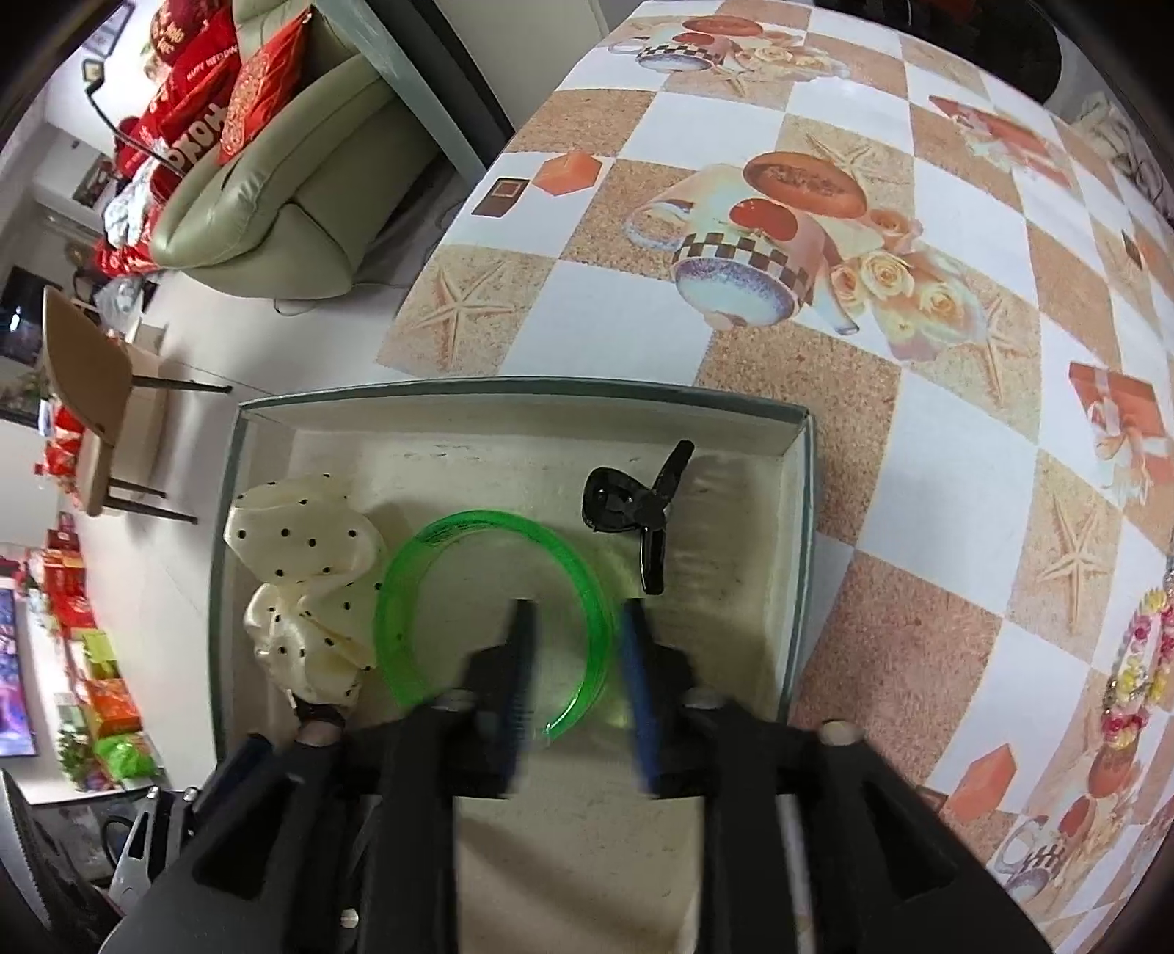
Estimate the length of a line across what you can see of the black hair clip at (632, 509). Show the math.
Physical size ≈ 2.2 cm
Endpoints: (584, 499), (666, 517)
Size in the image = √((666 − 584)² + (517 − 499)²) = 84 px
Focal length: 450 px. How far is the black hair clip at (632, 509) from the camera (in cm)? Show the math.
Depth = focal length × physical size ÷ size in the image = 450 × 2.2 ÷ 84 = 11.8 cm
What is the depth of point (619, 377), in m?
0.14
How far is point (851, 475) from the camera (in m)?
0.12
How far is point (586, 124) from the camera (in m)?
0.17
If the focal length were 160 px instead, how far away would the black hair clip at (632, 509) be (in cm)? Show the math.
Depth = focal length × physical size ÷ size in the image = 160 × 2.2 ÷ 84 = 4.2 cm
